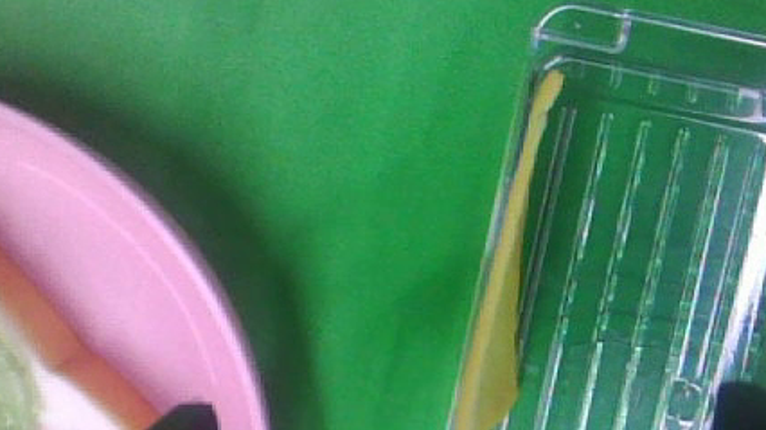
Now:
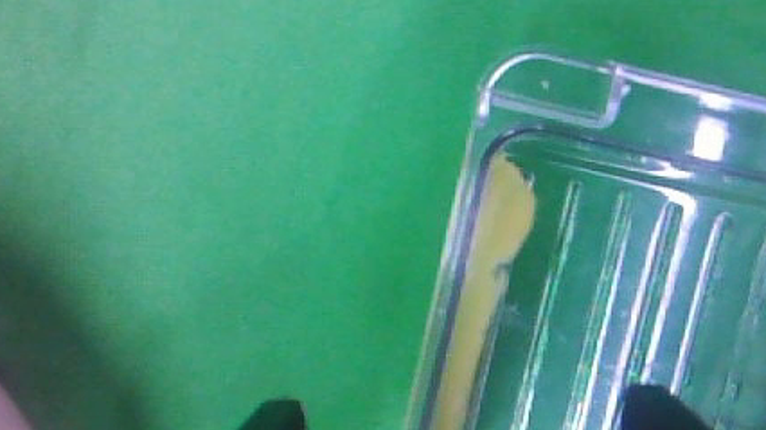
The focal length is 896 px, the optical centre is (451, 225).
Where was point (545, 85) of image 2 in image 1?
[578, 26]
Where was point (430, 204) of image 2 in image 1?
[499, 131]
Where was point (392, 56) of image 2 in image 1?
[471, 24]
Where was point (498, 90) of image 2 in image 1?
[545, 30]
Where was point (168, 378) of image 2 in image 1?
[311, 261]
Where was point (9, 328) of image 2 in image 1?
[202, 223]
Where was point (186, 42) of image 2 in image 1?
[325, 17]
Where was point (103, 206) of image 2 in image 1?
[267, 135]
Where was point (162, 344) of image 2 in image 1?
[308, 236]
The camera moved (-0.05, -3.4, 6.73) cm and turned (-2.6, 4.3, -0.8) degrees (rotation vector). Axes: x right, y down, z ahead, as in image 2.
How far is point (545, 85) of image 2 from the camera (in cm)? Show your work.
Same point in image 1: (578, 26)
Lens distortion: small
Without the rotation = (578, 26) rotated by (2.6, -4.3, 0.8) degrees = (514, -14)
Parallax in y = -14 - 85 = -99 px
Pixels from centre = -14 - 225 = -239 px
Depth = (focal length × move down - pixels from centre × move ahead) / parallax = (896 × (-3.4) - (-239) × 6.73) / (-99) = (-3046.4 - (-1608.47)) / (-99) = -1437.93 / (-99) = 14.5 cm
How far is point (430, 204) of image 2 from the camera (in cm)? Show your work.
Same point in image 1: (499, 131)
Lens distortion: small
Without the rotation = (499, 131) rotated by (2.6, -4.3, 0.8) degrees = (433, 90)
Parallax in y = 90 - 204 = -114 px
Pixels from centre = 90 - 225 = -135 px
Depth = (focal length × move down - pixels from centre × move ahead) / parallax = (896 × (-3.4) - (-135) × 6.73) / (-114) = (-3046.4 - (-908.55)) / (-114) = -2137.85 / (-114) = 18.8 cm
